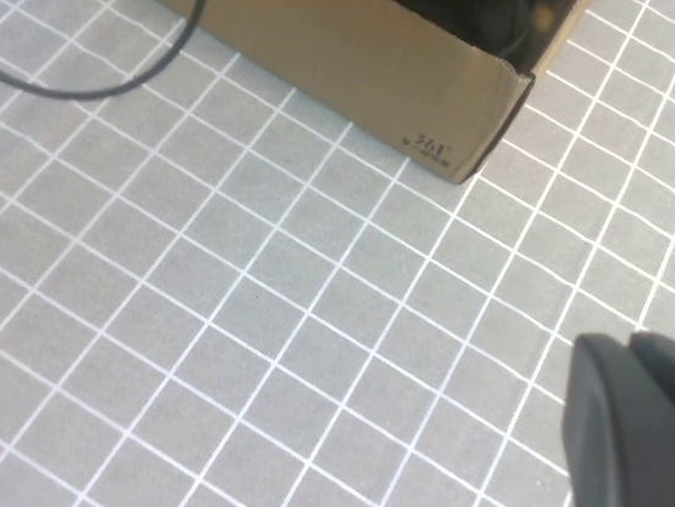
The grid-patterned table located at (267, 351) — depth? approximately 44 cm
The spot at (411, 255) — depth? approximately 48 cm
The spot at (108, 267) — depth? approximately 45 cm
